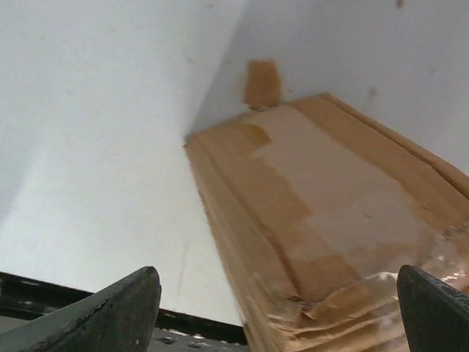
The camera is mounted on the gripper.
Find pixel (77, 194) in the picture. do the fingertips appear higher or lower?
lower
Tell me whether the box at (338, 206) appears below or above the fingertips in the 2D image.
above
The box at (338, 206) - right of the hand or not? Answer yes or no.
yes
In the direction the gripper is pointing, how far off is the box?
around 5.8 cm
